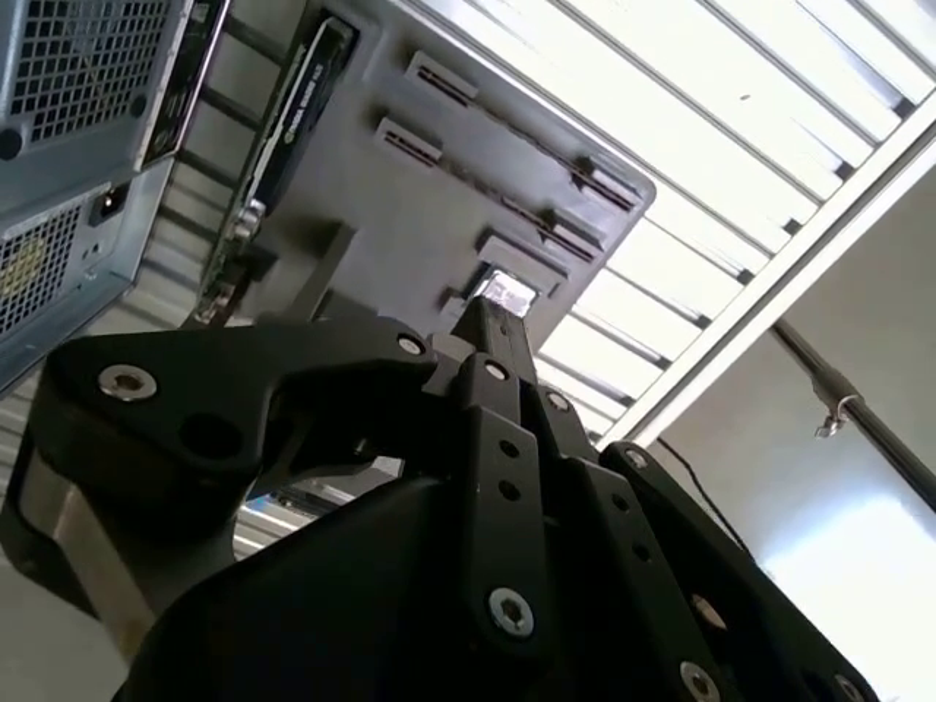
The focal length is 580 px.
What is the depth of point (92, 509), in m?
0.066
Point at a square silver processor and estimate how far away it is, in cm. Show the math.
Position in the image: (502, 288)
Edge pixels: (482, 281), (532, 305)
Apparent size = √((532 - 482)² + (305 - 281)²) = 55 px
Actual size ≈ 3.5 cm
Distance = focal length · actual size / apparent size = 580 · 3.5 / 55 = 36.9 cm
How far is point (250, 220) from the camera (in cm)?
28.2
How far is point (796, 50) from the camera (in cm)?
30.5
